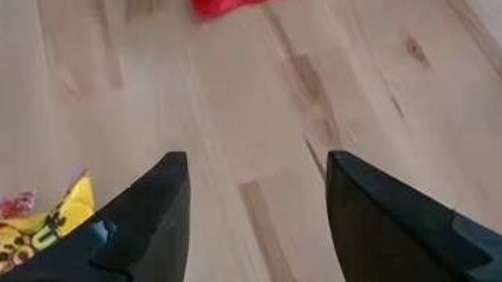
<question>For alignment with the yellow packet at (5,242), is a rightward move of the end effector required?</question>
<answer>no</answer>
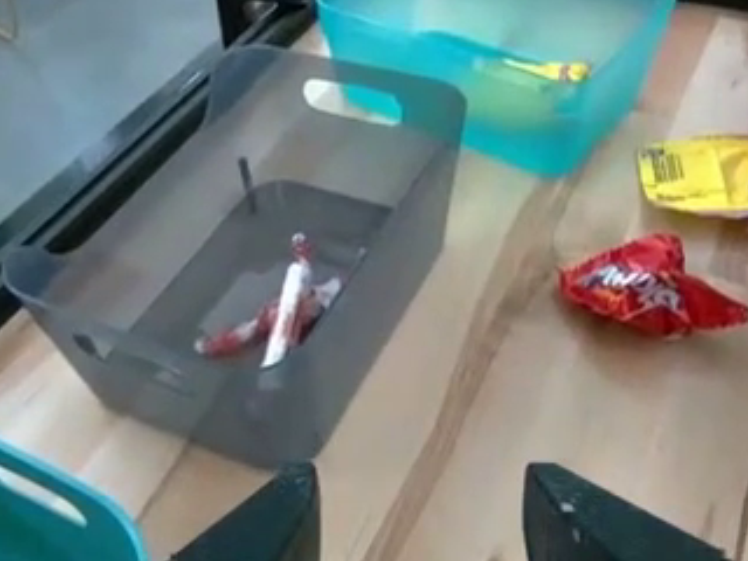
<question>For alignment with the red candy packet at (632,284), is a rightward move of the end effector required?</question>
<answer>yes</answer>
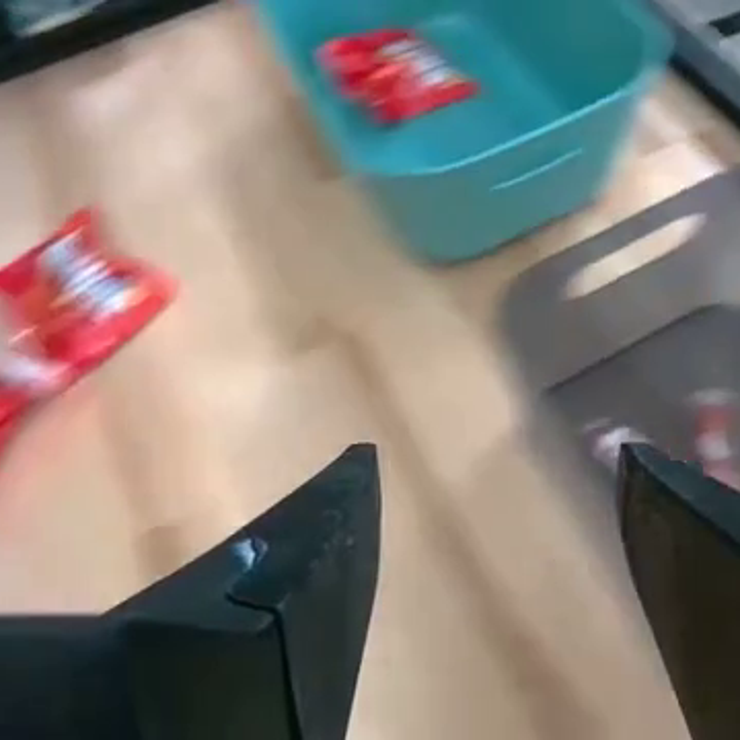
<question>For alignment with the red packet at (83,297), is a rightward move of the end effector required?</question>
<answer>no</answer>
